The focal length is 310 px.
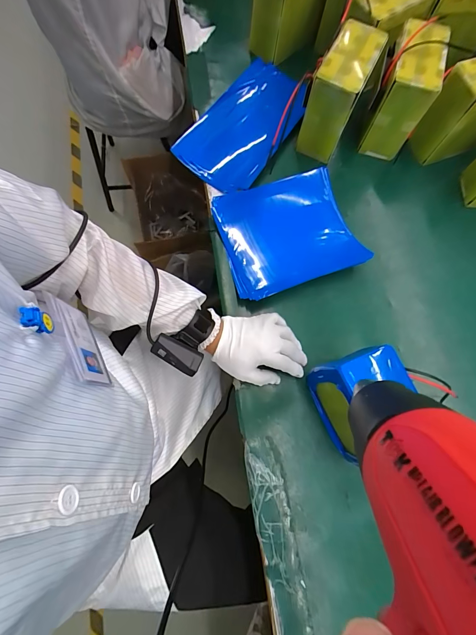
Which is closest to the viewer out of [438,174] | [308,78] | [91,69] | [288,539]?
[288,539]

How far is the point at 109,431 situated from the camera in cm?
29.7

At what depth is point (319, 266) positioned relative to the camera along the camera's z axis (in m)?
0.50

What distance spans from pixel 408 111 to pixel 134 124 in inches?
29.09

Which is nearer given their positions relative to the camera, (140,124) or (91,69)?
(91,69)

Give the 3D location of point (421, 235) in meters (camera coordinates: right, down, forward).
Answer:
(0.344, -0.155, 0.575)

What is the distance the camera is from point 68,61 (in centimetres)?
77.1

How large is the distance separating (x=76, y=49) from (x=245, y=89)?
17.76 inches

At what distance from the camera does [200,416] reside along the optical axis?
1.724ft

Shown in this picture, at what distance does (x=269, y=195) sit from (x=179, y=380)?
352mm

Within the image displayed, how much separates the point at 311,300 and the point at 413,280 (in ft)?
0.62

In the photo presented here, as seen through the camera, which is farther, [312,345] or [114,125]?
[114,125]

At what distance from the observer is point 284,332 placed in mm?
468

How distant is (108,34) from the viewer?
2.337 ft

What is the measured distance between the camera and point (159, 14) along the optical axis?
2.632ft

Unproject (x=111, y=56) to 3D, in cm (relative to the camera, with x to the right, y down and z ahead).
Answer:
(-30.3, -62.5, 73.4)

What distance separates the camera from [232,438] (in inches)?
53.55

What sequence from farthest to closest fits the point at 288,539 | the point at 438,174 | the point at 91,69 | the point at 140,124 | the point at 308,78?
the point at 140,124 > the point at 91,69 > the point at 438,174 > the point at 308,78 > the point at 288,539

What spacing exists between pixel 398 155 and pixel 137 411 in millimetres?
655

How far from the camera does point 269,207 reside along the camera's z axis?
1.726 feet

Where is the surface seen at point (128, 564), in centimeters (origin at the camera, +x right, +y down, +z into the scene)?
(-15.2, 34.3, 42.6)

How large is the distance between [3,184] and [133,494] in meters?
0.32

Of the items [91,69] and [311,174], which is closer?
[311,174]
